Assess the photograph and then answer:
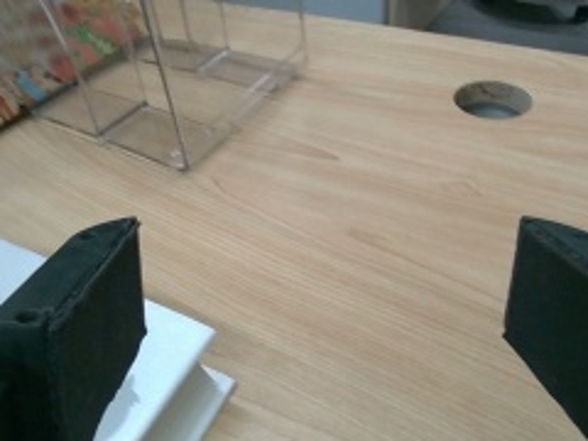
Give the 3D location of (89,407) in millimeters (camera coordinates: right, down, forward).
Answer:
(-29, 26, 74)

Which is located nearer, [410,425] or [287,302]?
[410,425]

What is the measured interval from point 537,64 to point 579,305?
1.180 feet

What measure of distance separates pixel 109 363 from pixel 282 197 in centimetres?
22.4

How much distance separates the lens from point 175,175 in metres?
0.325

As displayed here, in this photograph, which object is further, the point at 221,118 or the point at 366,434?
the point at 221,118

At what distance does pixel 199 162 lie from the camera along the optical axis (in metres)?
0.333

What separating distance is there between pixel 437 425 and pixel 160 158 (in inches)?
8.88

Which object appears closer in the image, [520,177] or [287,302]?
[287,302]

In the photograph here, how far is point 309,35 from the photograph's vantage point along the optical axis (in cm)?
45.6

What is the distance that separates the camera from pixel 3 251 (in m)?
0.227

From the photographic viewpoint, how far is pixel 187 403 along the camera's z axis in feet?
0.661

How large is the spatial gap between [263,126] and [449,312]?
7.21 inches

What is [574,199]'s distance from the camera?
281mm

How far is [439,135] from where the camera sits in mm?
333

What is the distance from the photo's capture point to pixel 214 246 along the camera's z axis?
27.7 centimetres

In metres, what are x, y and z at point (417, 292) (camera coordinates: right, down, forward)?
(0.056, 0.033, 0.244)

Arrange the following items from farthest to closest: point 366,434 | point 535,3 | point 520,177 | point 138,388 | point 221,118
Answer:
1. point 535,3
2. point 221,118
3. point 520,177
4. point 366,434
5. point 138,388

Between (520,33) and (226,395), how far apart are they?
1798mm

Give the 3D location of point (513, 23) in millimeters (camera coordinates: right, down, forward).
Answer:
(720, -649, 1756)

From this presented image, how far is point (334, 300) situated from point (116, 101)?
0.796ft

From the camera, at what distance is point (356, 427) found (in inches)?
7.87

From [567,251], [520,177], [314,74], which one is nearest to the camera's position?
[567,251]
